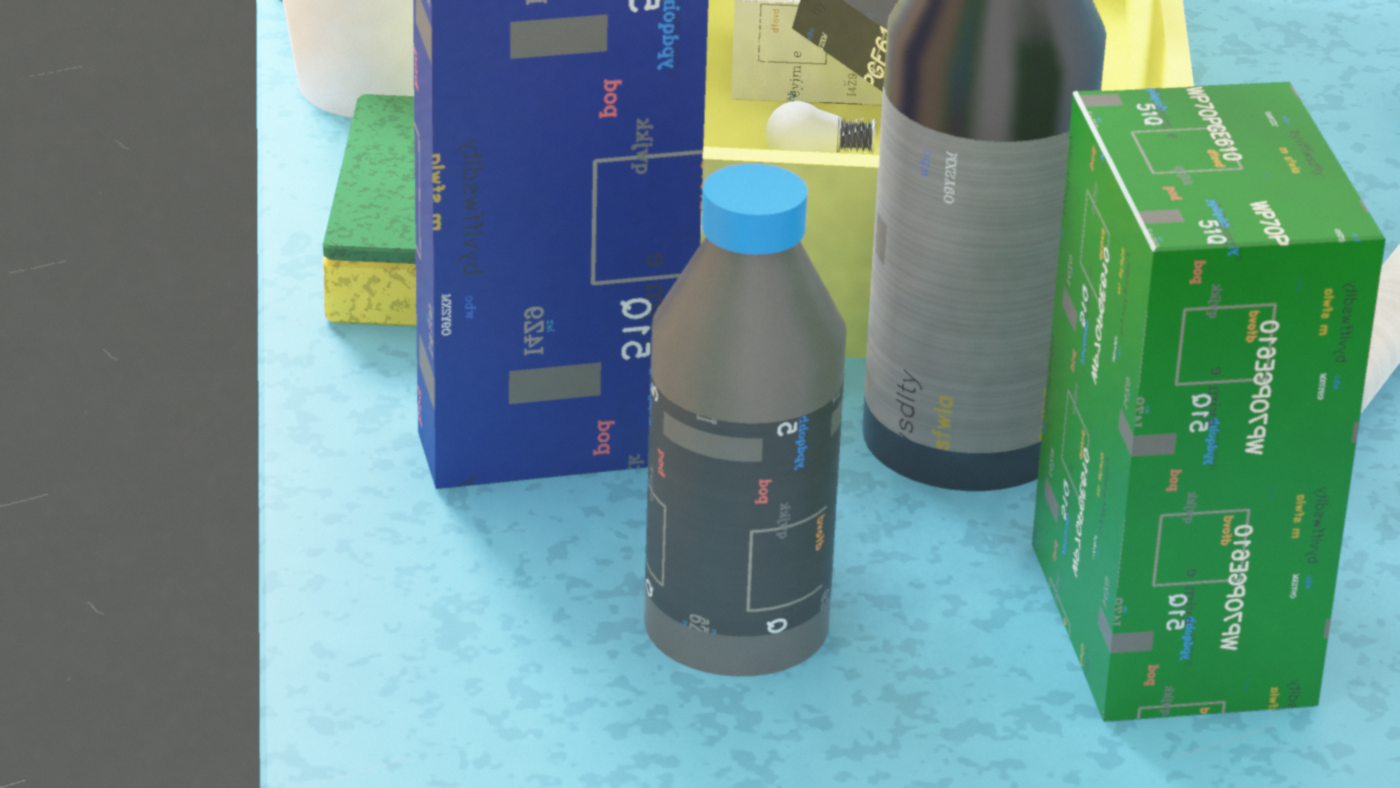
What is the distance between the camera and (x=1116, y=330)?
110.9 cm

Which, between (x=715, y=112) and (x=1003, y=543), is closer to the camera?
(x=1003, y=543)

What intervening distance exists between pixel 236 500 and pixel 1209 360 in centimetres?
150.1

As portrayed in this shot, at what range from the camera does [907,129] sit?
47.22 inches

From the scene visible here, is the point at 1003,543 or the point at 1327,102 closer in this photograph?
the point at 1003,543

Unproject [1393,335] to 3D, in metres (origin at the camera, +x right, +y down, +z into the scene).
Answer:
(0.235, -0.020, 1.306)

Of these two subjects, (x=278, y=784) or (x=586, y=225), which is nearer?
(x=278, y=784)

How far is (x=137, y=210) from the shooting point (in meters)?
2.83

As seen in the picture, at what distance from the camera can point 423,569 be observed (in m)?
1.21

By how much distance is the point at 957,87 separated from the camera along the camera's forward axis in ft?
3.87

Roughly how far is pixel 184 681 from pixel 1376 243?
1389 mm

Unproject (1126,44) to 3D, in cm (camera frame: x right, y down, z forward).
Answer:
(16.9, -13.8, 152.3)

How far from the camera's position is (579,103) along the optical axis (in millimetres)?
1182

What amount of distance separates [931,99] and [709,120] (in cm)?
28.1

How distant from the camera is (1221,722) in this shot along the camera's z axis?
1154 mm

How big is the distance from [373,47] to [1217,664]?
45.3cm

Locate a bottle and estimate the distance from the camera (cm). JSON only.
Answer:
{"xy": [744, 437], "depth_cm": 112.0}

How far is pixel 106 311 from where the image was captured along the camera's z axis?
8.903 feet
